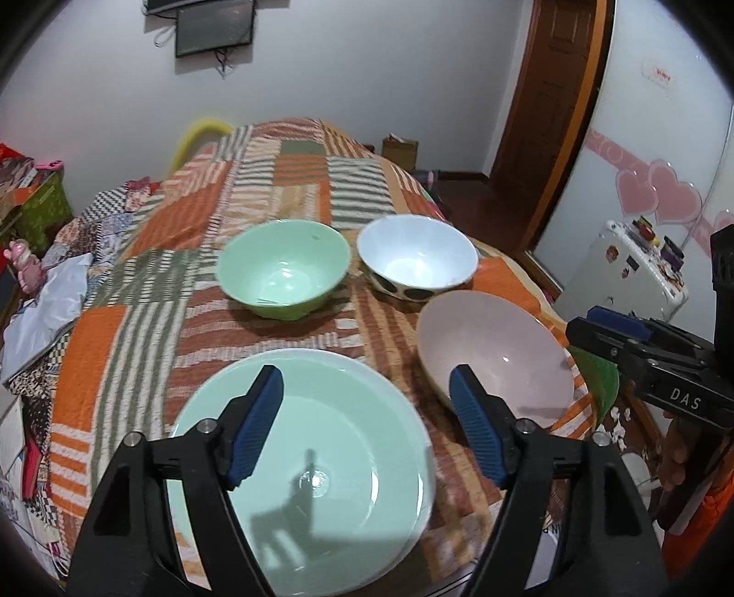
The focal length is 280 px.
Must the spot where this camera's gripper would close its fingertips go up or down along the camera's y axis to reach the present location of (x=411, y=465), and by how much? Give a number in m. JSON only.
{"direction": "down", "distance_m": 0.078}

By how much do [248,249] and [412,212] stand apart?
1.122ft

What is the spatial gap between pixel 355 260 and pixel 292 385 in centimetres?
19.3

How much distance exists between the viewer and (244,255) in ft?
0.994

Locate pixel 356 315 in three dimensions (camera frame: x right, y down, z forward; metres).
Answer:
(-0.012, 0.019, 0.285)

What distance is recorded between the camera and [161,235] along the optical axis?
37.0 centimetres

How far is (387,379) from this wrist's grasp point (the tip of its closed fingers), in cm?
11.1

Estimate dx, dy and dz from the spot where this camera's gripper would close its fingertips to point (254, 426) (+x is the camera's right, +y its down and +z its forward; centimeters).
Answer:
(-3.6, 0.7, -5.1)

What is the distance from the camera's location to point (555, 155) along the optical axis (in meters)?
1.459

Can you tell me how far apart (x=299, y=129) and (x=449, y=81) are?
1.467 meters

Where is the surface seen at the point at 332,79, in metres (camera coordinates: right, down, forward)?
(-0.196, -1.200, 1.213)

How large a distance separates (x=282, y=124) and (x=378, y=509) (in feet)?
2.752

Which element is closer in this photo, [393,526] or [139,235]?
[393,526]

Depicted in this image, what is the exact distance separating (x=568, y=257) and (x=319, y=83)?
5.176 ft

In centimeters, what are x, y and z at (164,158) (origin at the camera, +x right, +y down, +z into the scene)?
(-111.0, -75.8, 110.6)

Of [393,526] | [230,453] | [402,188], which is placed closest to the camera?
[230,453]

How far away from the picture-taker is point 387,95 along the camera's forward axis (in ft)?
4.603

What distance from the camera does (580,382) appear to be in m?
0.215

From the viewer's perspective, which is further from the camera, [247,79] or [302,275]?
[247,79]

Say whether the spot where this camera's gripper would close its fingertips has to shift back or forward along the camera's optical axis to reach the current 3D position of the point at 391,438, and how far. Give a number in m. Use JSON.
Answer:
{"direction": "forward", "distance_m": 0.050}

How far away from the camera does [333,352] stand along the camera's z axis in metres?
0.247

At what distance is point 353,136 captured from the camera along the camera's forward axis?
5.066 ft

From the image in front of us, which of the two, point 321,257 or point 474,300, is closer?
point 474,300

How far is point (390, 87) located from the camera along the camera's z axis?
136.9cm

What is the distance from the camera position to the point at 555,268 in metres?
1.202

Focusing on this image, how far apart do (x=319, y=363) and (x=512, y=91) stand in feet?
7.998

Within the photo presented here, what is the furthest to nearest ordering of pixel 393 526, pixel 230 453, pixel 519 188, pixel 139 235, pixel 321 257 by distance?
pixel 519 188, pixel 139 235, pixel 321 257, pixel 393 526, pixel 230 453
